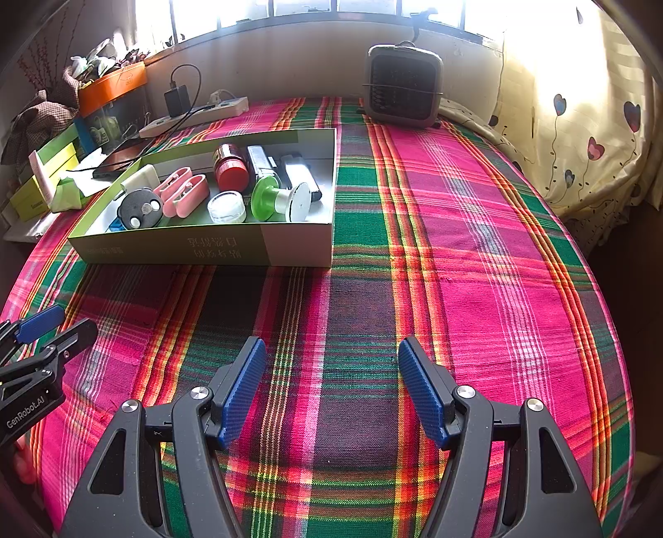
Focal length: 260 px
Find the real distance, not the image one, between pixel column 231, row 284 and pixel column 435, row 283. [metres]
0.126m
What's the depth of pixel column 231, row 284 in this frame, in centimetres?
14.9cm
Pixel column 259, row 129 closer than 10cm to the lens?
no
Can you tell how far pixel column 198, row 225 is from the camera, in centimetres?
12.8cm
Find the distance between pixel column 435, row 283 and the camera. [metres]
0.148m
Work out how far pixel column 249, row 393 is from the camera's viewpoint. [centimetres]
8.9cm
